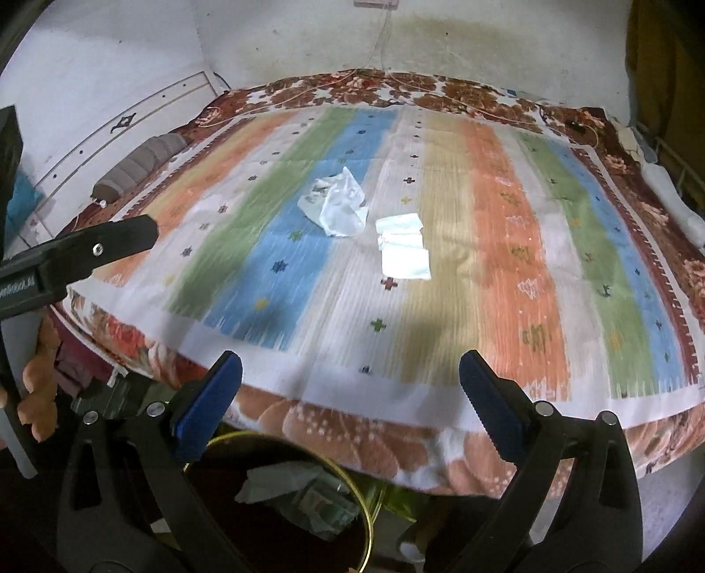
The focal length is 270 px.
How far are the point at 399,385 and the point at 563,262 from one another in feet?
1.04

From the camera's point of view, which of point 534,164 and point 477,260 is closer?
point 477,260

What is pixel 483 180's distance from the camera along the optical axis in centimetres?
45.5

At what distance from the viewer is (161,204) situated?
1.713 ft

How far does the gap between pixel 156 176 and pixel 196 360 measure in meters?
0.73

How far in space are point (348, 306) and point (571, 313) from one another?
0.29 meters

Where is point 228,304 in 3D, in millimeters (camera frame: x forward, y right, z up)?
(319, -153, -33)

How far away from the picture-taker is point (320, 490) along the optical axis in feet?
1.08

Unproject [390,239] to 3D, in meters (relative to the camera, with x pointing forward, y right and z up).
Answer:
(0.367, 0.055, 0.053)

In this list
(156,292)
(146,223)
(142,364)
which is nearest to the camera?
(146,223)

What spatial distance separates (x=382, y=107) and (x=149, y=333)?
888mm

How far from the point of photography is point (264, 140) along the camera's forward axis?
2.216 feet

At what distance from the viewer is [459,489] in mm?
203

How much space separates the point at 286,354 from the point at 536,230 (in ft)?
1.36

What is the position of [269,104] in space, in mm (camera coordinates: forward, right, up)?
(932, -338, 731)

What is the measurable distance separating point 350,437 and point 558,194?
1.932ft

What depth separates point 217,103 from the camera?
103.0 centimetres

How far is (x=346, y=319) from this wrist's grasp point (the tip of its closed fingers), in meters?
0.16

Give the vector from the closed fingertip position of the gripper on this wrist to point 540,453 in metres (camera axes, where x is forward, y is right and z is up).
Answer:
(-0.083, 0.048, -0.009)

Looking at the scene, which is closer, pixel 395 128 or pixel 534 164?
pixel 534 164

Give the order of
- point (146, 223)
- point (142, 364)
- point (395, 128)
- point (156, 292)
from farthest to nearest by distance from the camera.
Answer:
1. point (395, 128)
2. point (156, 292)
3. point (142, 364)
4. point (146, 223)

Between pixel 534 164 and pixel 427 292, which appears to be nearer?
pixel 427 292

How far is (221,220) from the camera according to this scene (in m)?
0.44

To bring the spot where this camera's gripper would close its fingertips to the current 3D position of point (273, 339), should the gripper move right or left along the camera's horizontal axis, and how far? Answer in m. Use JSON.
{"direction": "left", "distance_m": 0.084}

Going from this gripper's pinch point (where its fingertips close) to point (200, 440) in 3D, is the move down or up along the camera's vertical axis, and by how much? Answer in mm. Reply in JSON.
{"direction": "down", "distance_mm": 17}

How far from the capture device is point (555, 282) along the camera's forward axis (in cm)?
29.9

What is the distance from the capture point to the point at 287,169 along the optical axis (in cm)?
53.5
